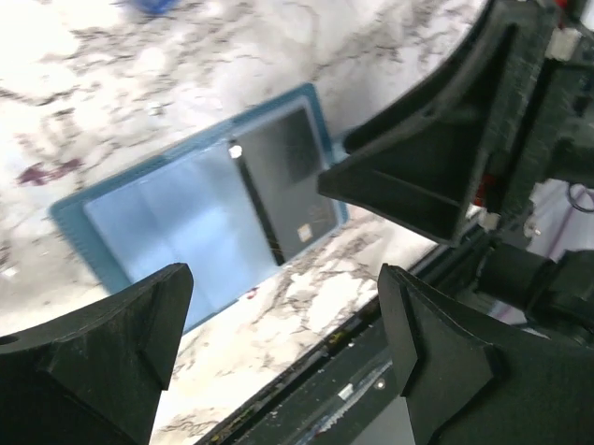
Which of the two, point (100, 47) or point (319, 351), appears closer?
point (100, 47)

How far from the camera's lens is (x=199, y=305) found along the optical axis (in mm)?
219

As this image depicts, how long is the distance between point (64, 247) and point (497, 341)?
0.610ft

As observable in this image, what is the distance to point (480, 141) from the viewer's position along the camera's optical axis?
15.0 centimetres

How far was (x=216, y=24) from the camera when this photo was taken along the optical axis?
18.6 centimetres

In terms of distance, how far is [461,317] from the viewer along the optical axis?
8.9 cm

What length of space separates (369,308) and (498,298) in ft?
0.535

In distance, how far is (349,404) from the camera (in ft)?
1.161

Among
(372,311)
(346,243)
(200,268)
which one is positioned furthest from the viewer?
(372,311)

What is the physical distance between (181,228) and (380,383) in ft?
0.918

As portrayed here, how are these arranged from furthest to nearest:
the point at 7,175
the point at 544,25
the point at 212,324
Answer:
the point at 212,324 → the point at 7,175 → the point at 544,25

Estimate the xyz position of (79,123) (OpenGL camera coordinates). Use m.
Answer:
(-0.098, 0.045, -0.166)

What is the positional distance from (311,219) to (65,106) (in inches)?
5.78

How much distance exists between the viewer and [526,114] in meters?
0.150

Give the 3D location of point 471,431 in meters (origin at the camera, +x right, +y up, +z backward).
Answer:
(0.035, -0.042, -0.072)

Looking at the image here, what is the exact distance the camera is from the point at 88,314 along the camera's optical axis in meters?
0.092

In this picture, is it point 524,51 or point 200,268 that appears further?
point 200,268

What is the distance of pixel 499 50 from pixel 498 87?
0.013 meters

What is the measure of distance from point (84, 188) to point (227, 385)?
169 millimetres

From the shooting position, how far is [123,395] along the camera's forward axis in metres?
0.094

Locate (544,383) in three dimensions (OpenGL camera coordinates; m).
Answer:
(0.035, -0.023, -0.050)

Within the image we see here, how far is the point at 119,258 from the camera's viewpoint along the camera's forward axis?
186 millimetres
